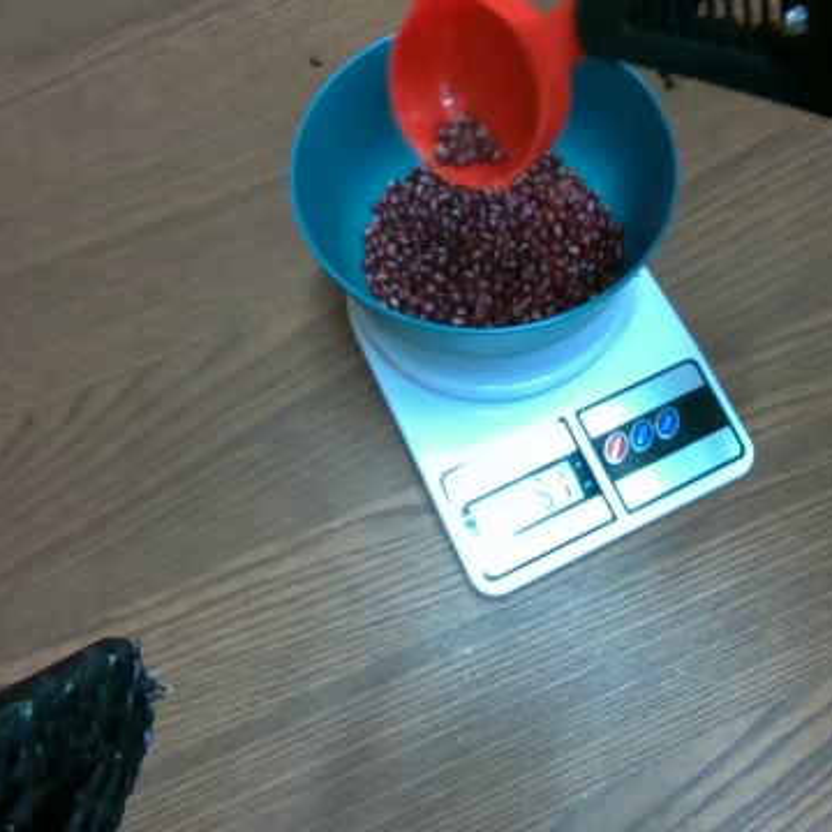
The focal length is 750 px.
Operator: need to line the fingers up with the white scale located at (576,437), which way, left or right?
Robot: Right.
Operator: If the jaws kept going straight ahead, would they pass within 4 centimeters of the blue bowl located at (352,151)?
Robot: No.
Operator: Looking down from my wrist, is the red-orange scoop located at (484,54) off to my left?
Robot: Yes.
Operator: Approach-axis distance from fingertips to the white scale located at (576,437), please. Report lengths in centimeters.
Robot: 25.3 centimeters.
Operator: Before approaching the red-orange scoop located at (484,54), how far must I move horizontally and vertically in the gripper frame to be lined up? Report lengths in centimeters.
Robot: 1.0 centimeters to the left / 7.2 centimeters up.
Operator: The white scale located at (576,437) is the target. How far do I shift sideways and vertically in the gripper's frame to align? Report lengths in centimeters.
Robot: 3.0 centimeters to the right / 9.7 centimeters down.
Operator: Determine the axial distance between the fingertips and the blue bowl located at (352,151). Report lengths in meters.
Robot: 0.308 meters.
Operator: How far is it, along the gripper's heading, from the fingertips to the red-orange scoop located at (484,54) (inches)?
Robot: 8.2 inches.
